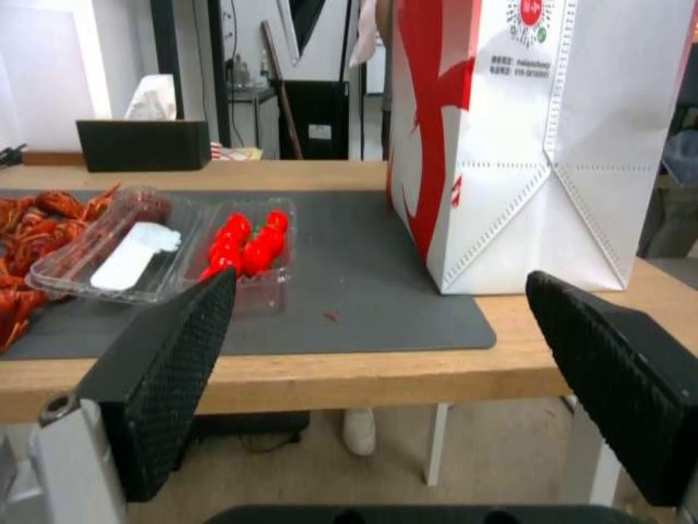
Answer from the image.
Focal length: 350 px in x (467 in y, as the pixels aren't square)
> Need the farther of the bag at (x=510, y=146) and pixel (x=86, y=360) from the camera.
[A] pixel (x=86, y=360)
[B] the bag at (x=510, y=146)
[B]
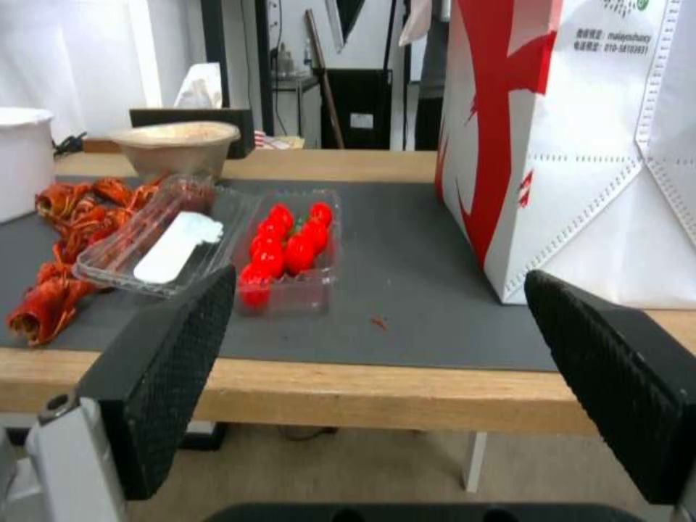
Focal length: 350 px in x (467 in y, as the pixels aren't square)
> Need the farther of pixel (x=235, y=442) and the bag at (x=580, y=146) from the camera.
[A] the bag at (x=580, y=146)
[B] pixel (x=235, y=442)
[B]
